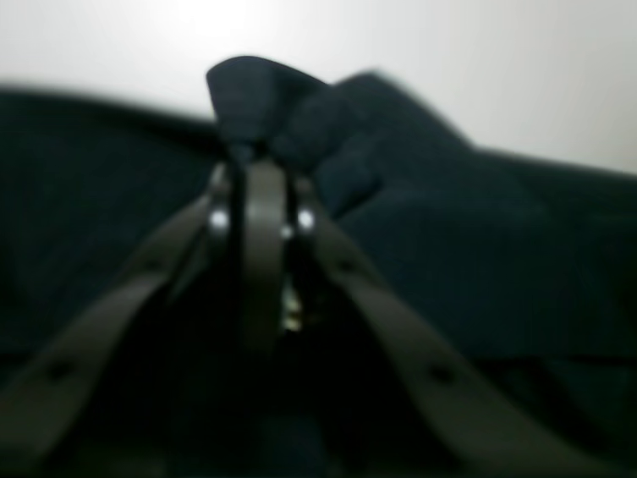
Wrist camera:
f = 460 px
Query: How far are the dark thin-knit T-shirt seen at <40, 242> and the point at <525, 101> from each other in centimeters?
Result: 21.6 cm
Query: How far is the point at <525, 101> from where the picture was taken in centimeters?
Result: 22.2 cm
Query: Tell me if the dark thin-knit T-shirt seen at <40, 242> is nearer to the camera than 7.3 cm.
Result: No
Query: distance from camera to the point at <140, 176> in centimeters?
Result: 17.0 cm
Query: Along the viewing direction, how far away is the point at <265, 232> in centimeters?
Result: 10.0 cm
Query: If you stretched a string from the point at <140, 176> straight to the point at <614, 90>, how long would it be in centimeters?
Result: 21.9 cm
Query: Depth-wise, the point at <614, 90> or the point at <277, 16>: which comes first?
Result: The point at <277, 16>
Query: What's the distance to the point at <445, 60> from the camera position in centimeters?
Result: 21.3 cm
